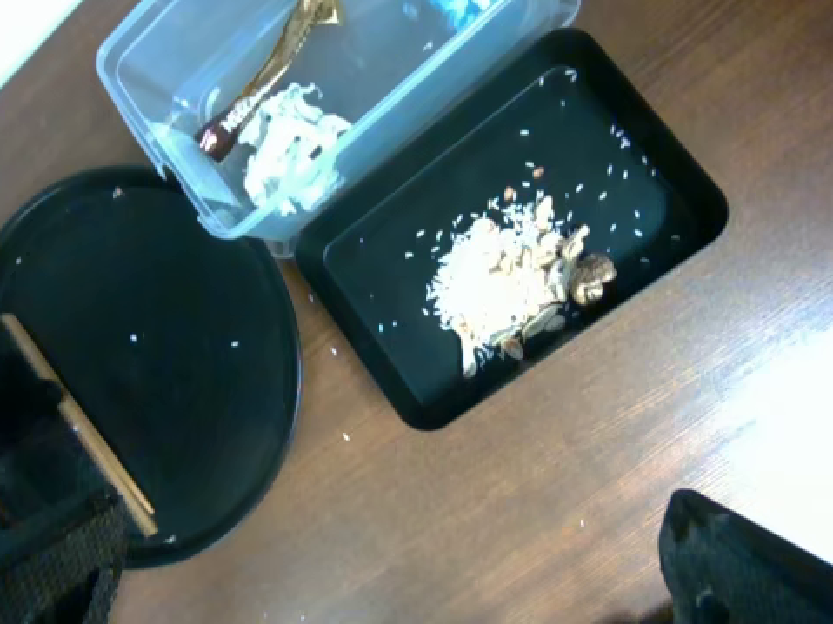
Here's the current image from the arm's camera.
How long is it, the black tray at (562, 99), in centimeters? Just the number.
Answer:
27.8
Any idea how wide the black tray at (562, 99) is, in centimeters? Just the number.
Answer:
19.3
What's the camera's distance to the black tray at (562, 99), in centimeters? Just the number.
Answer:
43.2
